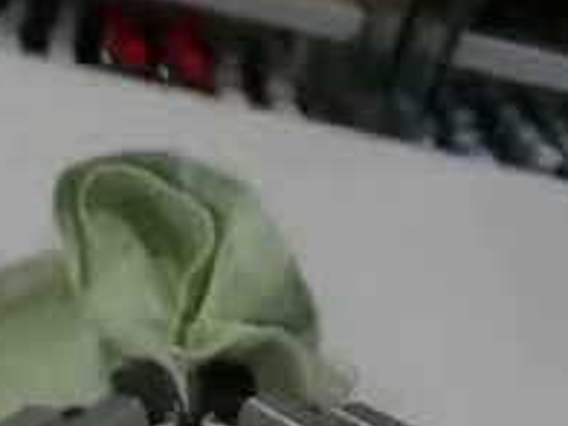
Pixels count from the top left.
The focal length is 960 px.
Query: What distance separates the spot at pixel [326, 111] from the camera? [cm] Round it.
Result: 120 cm
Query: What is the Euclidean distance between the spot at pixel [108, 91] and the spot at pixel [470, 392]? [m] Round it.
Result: 0.28 m
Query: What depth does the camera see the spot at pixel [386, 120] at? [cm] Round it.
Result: 114 cm
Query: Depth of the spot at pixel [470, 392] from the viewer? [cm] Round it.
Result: 43 cm
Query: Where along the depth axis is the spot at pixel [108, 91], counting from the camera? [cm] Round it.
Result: 57 cm
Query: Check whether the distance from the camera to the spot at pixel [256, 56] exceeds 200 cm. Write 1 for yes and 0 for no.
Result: 0
